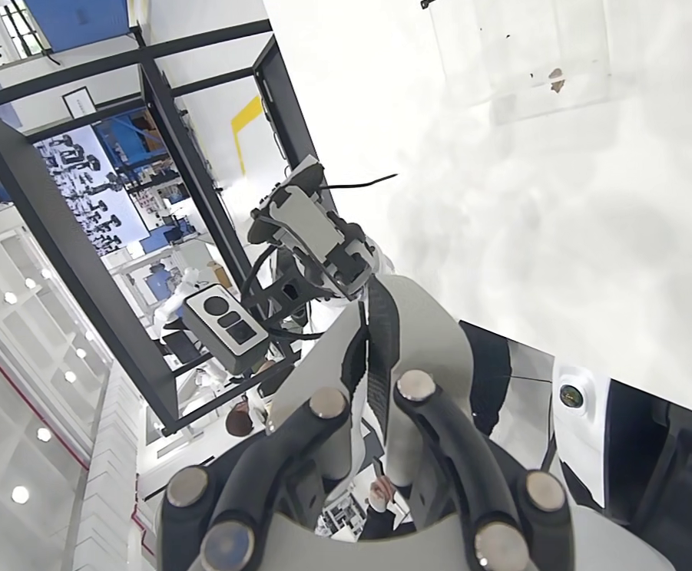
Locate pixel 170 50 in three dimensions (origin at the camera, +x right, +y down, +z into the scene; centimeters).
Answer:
(-37.0, -48.7, 76.9)

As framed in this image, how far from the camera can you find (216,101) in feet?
9.587

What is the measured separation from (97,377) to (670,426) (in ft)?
19.133

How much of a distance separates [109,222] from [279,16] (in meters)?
4.110

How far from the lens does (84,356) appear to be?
497.8cm

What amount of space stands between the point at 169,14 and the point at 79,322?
12.493 feet

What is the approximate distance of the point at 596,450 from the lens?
659mm

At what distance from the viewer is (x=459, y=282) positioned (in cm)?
43.1

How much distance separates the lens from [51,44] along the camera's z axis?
3.242 m

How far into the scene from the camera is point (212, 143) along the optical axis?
11.754ft

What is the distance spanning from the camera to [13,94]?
0.681 metres

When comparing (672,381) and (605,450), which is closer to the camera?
(672,381)

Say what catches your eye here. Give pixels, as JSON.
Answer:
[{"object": "clear plastic box", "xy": [514, 14]}]

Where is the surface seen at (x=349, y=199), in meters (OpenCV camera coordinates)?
(0.003, -0.128, 0.570)

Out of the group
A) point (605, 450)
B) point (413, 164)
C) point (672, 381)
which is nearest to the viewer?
point (672, 381)

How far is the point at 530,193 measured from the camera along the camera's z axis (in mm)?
290

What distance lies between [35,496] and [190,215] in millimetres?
2962

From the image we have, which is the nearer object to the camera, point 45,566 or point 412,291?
point 412,291
